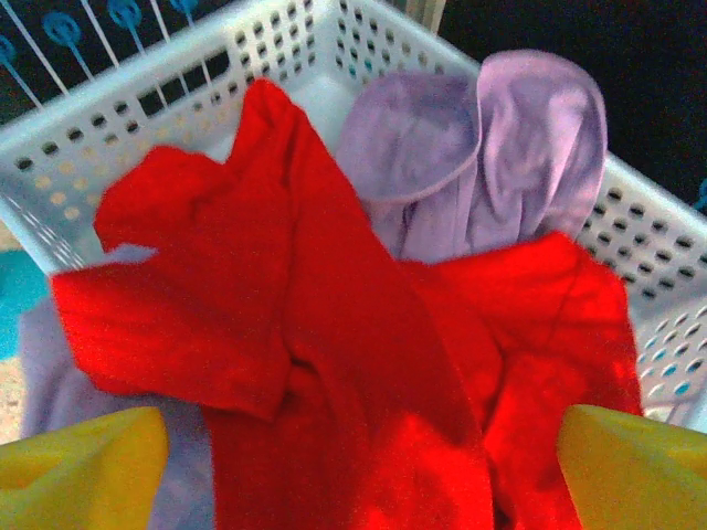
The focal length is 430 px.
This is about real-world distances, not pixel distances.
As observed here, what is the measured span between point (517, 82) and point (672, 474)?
219mm

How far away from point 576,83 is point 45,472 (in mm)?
258

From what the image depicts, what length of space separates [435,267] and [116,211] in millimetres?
186

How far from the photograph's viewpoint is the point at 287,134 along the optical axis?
0.285 meters

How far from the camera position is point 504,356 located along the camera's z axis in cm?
19.9

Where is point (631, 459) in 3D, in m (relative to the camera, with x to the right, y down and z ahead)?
(0.045, 0.031, 0.070)

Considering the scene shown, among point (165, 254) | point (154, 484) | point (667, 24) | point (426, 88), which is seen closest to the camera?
point (154, 484)

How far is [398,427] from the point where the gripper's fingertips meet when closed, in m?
0.026

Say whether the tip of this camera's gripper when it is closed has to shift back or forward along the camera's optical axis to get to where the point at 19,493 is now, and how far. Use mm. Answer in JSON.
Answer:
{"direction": "back", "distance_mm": 33}

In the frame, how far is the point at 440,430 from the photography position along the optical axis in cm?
12.3

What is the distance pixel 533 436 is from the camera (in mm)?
174

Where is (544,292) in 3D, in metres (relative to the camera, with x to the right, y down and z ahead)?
(0.106, 0.013, 0.241)

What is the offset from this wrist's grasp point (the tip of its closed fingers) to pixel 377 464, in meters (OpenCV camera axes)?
(0.004, 0.015, 0.016)

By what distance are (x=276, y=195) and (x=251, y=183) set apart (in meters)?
0.022

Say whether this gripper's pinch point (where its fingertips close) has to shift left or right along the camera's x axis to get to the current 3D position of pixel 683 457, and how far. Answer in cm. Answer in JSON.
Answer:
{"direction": "right", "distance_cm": 5.2}

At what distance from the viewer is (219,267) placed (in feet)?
0.580

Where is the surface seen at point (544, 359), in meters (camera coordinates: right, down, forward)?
(0.088, 0.042, 0.201)

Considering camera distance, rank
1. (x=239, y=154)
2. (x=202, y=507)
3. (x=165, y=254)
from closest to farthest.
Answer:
(x=202, y=507), (x=165, y=254), (x=239, y=154)

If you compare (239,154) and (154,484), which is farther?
(239,154)

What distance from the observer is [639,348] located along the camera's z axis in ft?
0.856

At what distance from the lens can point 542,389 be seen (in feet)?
0.619

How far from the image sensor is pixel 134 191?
25.7 centimetres

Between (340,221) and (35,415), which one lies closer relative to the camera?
(35,415)

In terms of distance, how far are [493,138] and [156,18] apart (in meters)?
0.225

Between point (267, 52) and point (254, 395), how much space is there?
26.3 cm

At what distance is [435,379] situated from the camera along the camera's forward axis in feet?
0.463

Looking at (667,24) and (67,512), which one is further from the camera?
(667,24)
